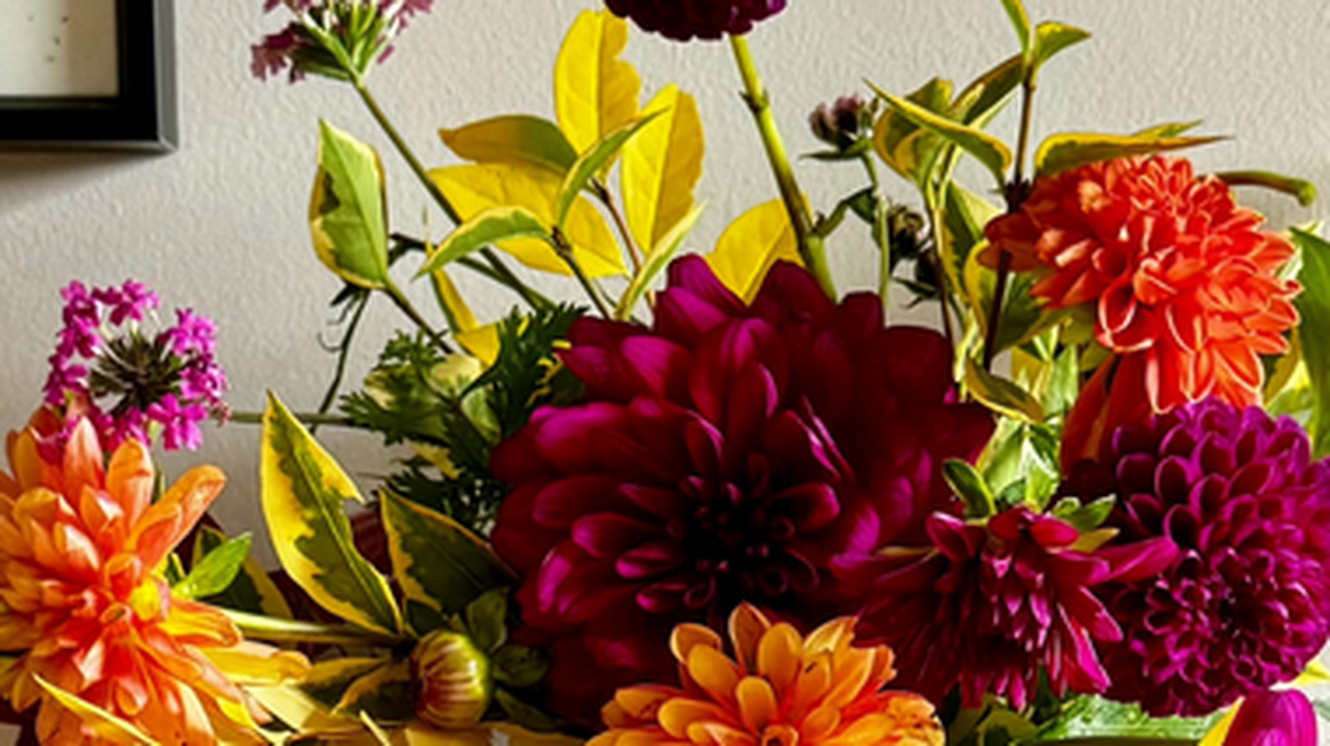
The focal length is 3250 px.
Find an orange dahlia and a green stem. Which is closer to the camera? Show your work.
Orange dahlia: pixel (99, 604), depth ~ 67.8 cm
Green stem: pixel (782, 166), depth ~ 77.2 cm
Depths: 67.8 < 77.2
Closer to the camera: orange dahlia
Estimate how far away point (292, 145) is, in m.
0.944
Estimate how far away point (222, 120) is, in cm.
94.4
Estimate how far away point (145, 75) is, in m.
0.927
